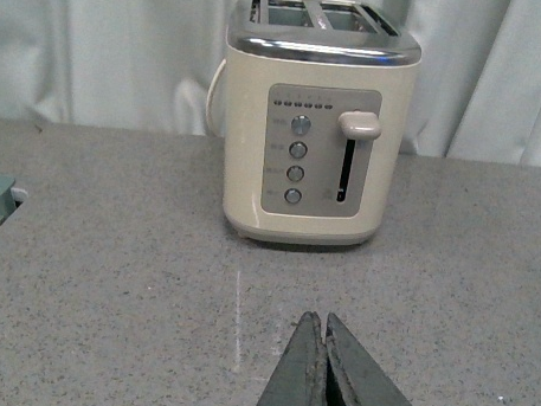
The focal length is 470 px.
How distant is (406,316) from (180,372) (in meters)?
0.18

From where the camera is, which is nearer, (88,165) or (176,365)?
(176,365)

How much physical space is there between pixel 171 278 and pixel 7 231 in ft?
0.58

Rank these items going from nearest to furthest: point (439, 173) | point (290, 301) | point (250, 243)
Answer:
point (290, 301), point (250, 243), point (439, 173)

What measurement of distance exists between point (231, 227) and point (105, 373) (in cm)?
20.2

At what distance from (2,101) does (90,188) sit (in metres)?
0.26

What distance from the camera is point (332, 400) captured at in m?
0.08

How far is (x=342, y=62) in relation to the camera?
0.35 metres

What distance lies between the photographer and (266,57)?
13.92 inches

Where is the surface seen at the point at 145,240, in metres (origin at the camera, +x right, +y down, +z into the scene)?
(-0.118, 0.036, 0.444)

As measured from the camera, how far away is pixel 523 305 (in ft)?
1.32

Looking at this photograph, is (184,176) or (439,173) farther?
(439,173)

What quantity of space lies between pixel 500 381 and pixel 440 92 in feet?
1.34

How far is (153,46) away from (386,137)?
1.207ft

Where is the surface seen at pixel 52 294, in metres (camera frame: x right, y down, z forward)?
(-0.174, 0.073, 0.371)

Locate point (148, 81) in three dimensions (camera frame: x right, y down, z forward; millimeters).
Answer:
(-162, -161, 641)

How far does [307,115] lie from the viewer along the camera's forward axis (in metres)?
0.37

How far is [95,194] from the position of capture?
515 mm

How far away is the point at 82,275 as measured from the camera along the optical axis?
394 millimetres

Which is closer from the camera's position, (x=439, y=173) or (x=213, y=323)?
(x=213, y=323)

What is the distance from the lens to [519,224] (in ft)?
1.73

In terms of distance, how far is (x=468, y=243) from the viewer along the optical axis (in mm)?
484

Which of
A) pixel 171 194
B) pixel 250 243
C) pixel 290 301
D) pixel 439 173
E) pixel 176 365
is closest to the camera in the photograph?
pixel 176 365
